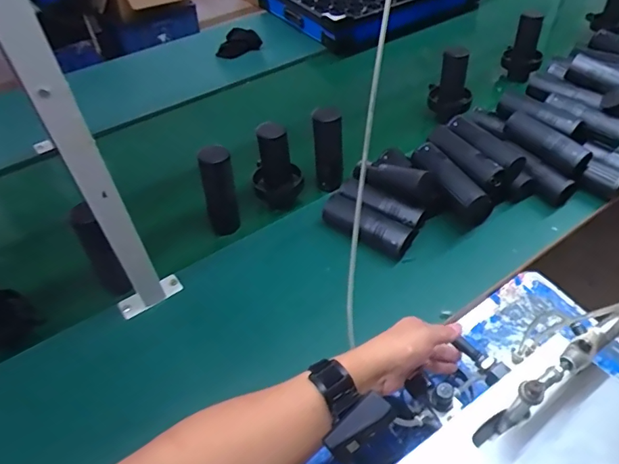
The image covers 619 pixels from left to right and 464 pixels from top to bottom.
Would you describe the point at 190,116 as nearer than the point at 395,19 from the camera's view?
Yes

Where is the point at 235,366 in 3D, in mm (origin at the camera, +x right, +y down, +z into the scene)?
(-111, 202, 705)

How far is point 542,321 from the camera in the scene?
0.735m

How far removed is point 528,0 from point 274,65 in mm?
1186

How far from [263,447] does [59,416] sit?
35.2cm

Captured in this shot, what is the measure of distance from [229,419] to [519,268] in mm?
583

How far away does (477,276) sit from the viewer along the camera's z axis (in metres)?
0.822

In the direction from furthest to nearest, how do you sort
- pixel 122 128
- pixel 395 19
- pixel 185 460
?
pixel 395 19, pixel 122 128, pixel 185 460

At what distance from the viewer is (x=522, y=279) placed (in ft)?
2.611

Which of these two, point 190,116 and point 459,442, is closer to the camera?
point 459,442

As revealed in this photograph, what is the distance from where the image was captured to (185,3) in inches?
99.50

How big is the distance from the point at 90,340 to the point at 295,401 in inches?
15.47

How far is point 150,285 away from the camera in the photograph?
766 mm

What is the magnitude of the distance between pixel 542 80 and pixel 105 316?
1.045 m

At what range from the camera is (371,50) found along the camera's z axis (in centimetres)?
142.0

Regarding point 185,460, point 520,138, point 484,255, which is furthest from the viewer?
point 520,138

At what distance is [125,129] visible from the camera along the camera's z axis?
109.8 centimetres

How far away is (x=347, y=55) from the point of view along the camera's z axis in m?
1.418

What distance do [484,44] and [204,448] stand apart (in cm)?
178.7

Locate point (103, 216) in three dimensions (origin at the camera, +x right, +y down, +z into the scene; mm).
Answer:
(-277, -21, 631)

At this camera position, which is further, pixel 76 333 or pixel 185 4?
pixel 185 4

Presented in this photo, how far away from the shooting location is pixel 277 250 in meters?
0.828

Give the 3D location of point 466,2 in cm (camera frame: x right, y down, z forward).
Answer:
(51.9, -75.8, 153.9)
